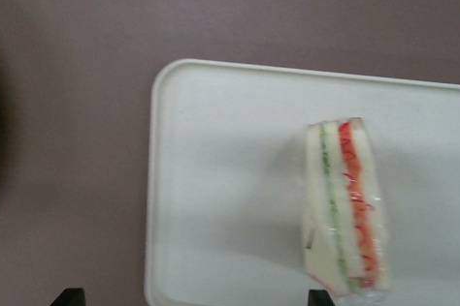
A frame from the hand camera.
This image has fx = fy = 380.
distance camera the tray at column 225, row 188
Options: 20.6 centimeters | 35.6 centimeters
35.6 centimeters
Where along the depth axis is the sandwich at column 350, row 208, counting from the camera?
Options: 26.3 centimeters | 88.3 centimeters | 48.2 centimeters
26.3 centimeters
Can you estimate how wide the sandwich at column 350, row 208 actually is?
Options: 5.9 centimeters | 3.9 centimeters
5.9 centimeters
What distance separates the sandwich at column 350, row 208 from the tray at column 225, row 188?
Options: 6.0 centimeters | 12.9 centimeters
12.9 centimeters
